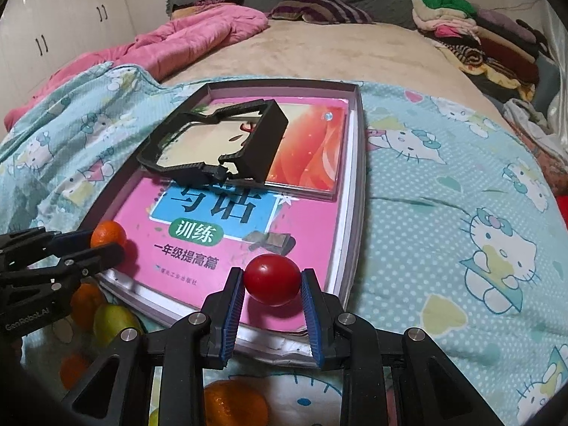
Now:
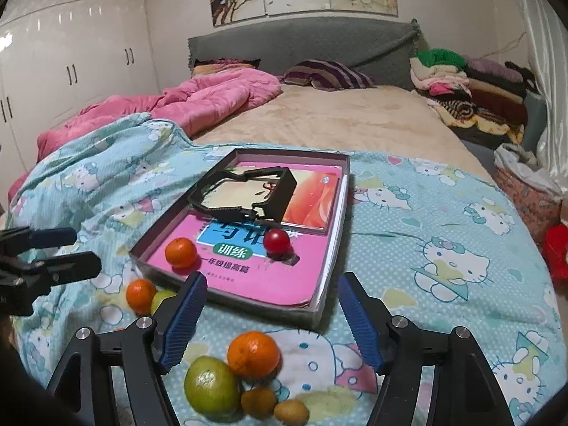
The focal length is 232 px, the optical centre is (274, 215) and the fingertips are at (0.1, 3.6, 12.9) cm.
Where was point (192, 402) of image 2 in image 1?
out of view
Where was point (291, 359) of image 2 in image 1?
[286, 419]
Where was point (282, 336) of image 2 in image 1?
[271, 385]
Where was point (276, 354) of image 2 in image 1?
[262, 413]
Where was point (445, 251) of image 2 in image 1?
[494, 232]
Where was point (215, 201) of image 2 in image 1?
[175, 155]
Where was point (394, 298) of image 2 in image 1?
[438, 312]
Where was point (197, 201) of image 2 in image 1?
[150, 159]
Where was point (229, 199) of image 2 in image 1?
[195, 151]
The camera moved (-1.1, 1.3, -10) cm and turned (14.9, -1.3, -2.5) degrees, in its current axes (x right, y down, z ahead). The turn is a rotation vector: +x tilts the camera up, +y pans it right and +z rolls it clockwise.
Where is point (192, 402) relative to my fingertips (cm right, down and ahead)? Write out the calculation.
Match in image 1: out of view, so can't triangulate
Depth by eye ~ 12.2 cm
Right of the camera ~ -6.1 cm
Down from the camera ~ 14.0 cm
Offset = (right, down, depth) - fingertips = (-6.1, 14.0, 12.2) - (0.1, 3.6, 12.9) = (-6.2, 10.4, -0.7) cm
Between the fingers? no
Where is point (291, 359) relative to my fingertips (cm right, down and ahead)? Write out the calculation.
Match in image 1: (286, 419)
Lens distortion: too large to triangulate
Depth by eye ~ 15.8 cm
Right of the camera ~ 1.3 cm
Down from the camera ~ 11.4 cm
Offset = (right, down, depth) - fingertips = (1.3, 11.4, 15.8) - (0.1, 3.6, 12.9) = (1.2, 7.8, 2.9) cm
Between the fingers? no
